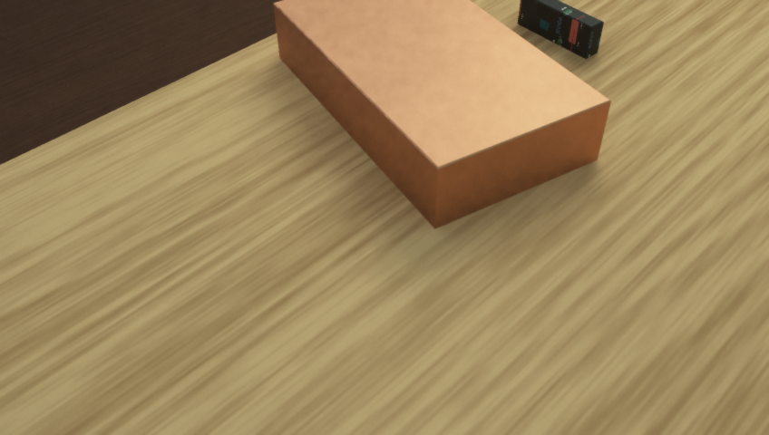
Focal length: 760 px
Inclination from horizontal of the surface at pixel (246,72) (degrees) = 0
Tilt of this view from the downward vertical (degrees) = 47
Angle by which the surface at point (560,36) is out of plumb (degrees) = 0
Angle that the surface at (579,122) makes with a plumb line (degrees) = 0
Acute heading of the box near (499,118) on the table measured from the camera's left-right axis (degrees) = 60
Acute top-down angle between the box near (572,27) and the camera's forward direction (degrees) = 39
